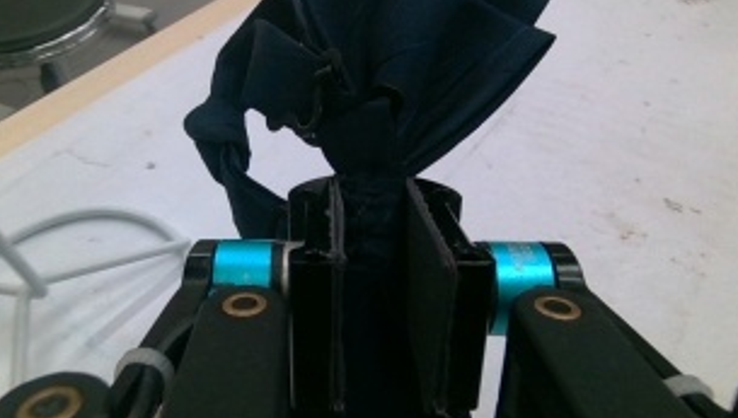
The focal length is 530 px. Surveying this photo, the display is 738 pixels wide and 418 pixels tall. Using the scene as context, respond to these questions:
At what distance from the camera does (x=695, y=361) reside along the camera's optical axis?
21.9cm

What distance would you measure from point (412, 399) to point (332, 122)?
4.9 centimetres

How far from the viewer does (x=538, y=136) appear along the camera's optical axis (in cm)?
31.2

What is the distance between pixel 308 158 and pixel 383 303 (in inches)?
8.79

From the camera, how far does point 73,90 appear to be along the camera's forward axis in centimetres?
38.8

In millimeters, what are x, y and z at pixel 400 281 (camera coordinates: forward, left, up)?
(92, -5, -12)

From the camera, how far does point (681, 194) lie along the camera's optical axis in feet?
0.917

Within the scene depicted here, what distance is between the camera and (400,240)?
0.093 meters

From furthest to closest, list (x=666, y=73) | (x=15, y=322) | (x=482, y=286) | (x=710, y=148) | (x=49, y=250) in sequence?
(x=666, y=73)
(x=710, y=148)
(x=49, y=250)
(x=15, y=322)
(x=482, y=286)

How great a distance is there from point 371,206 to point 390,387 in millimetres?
31

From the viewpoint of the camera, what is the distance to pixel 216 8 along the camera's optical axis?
1.552 ft

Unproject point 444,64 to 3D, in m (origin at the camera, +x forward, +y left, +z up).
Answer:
(0.092, -0.013, 0.025)

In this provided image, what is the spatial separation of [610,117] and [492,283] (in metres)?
0.284

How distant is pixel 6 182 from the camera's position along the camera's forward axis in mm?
301

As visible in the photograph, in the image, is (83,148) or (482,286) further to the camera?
(83,148)

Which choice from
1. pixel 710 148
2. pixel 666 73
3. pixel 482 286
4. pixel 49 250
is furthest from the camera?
pixel 666 73

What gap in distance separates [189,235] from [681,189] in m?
0.253

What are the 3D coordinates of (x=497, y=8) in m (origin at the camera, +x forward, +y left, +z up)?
(0.098, -0.023, 0.037)

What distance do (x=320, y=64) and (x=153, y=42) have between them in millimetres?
405

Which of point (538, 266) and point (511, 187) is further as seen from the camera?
point (511, 187)

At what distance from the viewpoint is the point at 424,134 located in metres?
0.092

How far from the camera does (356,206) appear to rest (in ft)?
0.306

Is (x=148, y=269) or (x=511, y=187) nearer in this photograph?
(x=148, y=269)
